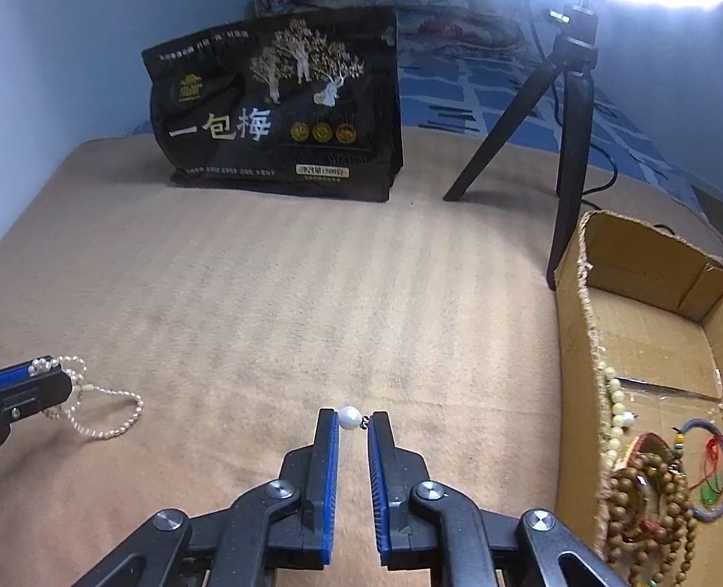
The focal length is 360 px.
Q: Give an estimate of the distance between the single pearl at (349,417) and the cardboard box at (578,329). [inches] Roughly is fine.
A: They're about 5 in apart.
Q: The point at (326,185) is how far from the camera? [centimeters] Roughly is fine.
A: Close to 30 cm.
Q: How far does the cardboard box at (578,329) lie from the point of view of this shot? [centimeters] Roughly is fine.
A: Estimated at 16 cm.
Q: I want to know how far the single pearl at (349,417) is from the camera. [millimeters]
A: It's roughly 118 mm from the lens.
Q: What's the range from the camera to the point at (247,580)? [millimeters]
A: It's 44 mm away.
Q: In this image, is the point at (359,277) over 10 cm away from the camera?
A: yes
